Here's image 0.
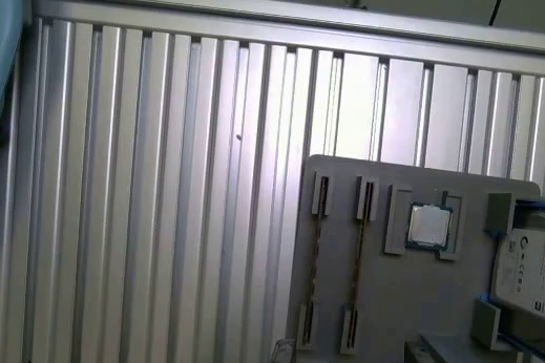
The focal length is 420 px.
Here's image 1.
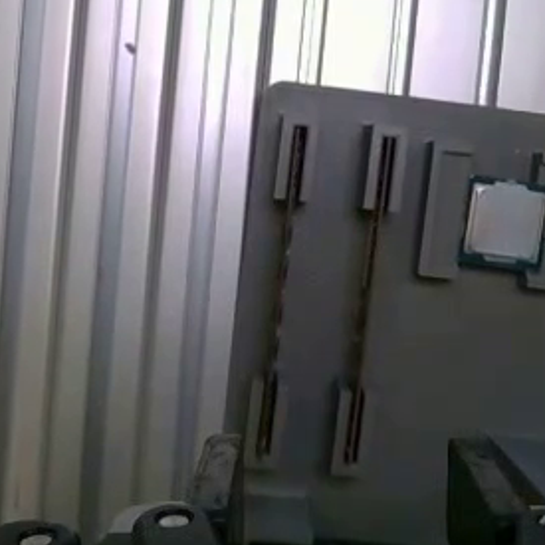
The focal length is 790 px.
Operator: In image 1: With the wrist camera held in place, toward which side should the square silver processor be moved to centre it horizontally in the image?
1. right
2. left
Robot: 2.
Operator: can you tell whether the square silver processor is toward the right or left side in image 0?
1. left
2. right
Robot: 2.
